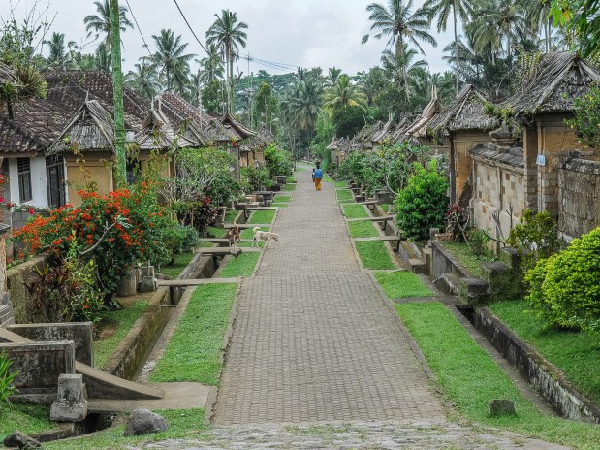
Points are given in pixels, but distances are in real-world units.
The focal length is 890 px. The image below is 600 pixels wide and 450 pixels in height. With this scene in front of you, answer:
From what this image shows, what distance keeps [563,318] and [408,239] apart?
14988 mm

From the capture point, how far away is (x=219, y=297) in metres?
19.1

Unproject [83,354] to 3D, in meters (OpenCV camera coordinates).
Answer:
(-2.94, 1.76, 12.20)

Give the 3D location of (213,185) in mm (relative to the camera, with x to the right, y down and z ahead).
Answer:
(-3390, -1543, 35139)

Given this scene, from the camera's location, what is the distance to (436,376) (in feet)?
40.7

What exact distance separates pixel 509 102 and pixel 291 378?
9.31 meters

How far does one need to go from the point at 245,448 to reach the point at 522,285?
397 inches

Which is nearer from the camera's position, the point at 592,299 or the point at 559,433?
the point at 559,433

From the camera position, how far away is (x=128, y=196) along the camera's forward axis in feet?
54.4

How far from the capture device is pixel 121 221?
15.8m

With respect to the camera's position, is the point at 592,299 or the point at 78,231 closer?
the point at 592,299

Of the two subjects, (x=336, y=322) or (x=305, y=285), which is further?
(x=305, y=285)

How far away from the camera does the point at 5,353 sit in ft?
35.8

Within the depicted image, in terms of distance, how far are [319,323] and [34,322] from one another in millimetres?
5179

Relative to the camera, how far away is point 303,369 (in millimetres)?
13266

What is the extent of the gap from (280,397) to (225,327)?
4.41 meters

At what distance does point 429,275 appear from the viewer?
23038mm

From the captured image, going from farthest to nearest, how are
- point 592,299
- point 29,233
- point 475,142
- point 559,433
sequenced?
point 475,142, point 29,233, point 592,299, point 559,433

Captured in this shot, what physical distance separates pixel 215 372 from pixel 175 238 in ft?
31.2

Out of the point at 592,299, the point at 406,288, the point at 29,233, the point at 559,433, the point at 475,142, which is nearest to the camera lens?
the point at 559,433

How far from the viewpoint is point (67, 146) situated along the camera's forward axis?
2190 centimetres

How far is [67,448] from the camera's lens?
8.03 metres

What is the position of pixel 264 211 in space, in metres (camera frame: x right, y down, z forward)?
(-1.71, -0.62, 42.65)
